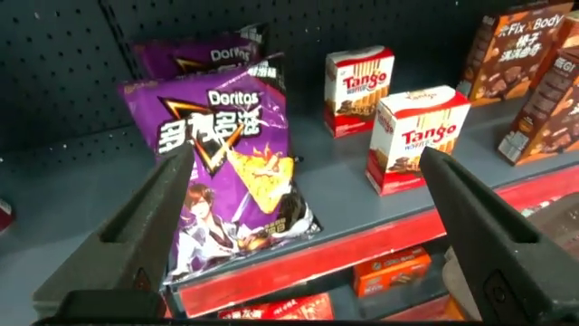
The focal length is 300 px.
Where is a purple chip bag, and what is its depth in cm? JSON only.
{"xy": [218, 111], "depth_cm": 33.9}
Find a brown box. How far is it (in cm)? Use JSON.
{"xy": [513, 39], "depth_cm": 50.0}
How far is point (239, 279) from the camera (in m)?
0.376
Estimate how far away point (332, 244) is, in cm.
40.0
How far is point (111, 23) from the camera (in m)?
0.414
